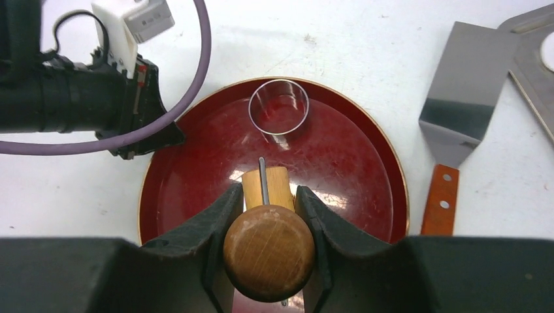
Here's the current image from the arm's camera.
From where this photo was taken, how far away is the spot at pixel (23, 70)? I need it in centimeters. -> approx. 20.3 centimeters
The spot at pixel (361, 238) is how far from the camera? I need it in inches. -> approx. 3.1 inches
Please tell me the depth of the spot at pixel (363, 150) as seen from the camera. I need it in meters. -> approx. 0.333 meters
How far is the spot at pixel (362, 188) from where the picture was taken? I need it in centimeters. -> approx. 32.2 centimeters
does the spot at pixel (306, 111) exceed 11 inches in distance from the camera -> yes
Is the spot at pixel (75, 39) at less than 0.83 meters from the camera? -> yes
